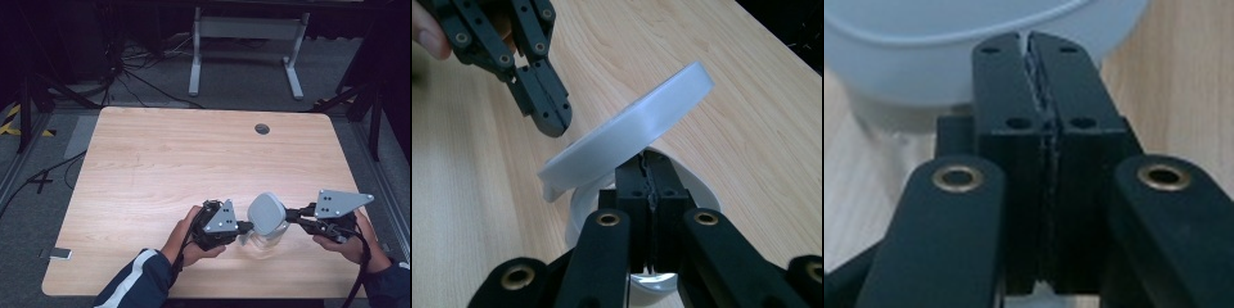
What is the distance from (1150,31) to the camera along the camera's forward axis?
270 millimetres

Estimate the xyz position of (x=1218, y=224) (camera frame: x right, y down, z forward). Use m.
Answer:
(0.021, 0.008, 0.071)

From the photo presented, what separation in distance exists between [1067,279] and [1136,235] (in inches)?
0.90

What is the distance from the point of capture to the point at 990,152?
0.086 m

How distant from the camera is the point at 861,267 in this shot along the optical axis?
0.075m

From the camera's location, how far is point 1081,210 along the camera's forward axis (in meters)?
0.089

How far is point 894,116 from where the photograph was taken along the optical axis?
13.8 cm

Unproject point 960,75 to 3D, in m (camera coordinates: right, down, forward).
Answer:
(-0.015, -0.018, 0.132)

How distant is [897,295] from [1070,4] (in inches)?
3.81

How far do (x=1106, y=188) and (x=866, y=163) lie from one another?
16.8 cm

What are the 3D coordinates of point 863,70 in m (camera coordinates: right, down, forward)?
(-0.037, -0.019, 0.132)

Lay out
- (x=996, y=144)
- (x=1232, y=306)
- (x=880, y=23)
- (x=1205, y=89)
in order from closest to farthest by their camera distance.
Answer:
1. (x=1232, y=306)
2. (x=996, y=144)
3. (x=880, y=23)
4. (x=1205, y=89)

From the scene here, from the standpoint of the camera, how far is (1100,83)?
99mm

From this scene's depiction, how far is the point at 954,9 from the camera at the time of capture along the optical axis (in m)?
0.132

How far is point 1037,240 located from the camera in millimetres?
91

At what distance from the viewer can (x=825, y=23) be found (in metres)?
0.130

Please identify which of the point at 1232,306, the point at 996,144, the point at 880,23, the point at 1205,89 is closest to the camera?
the point at 1232,306

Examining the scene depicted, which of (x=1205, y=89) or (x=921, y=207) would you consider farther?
(x=1205, y=89)

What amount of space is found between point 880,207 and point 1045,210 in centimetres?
14.5

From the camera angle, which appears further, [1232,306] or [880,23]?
[880,23]
